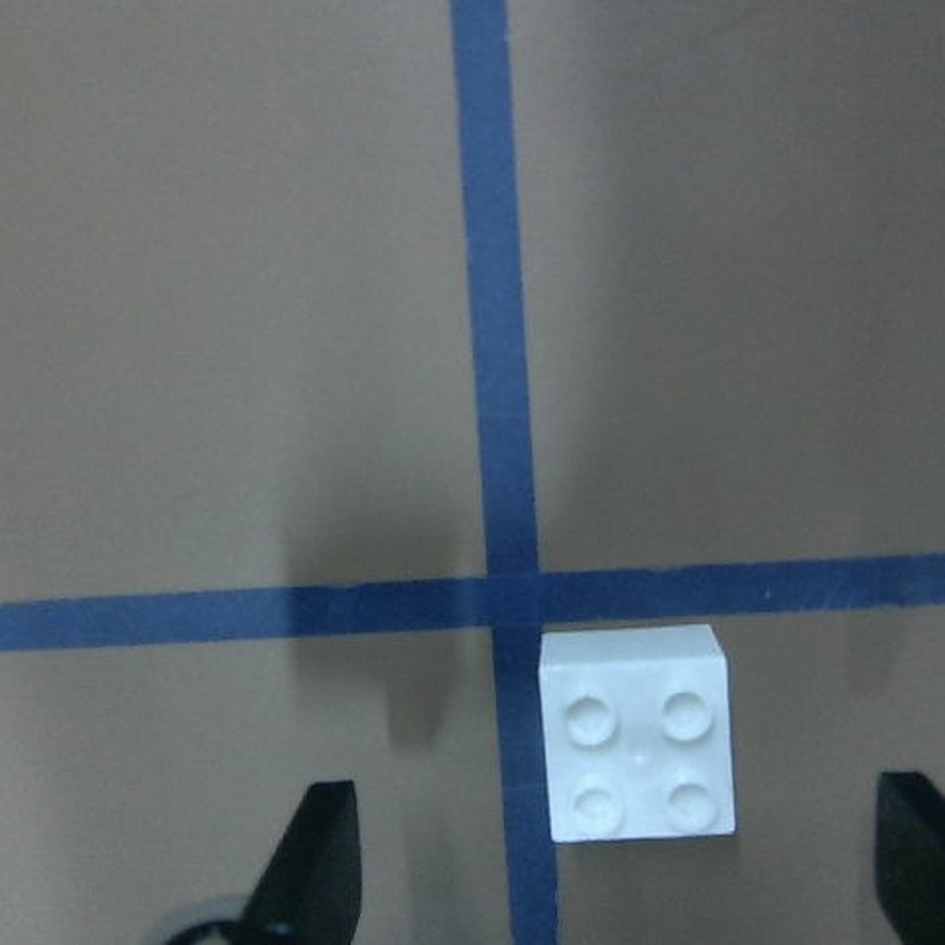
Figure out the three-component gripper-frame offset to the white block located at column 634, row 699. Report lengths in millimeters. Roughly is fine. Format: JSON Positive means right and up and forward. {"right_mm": 3, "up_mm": 21, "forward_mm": -6}
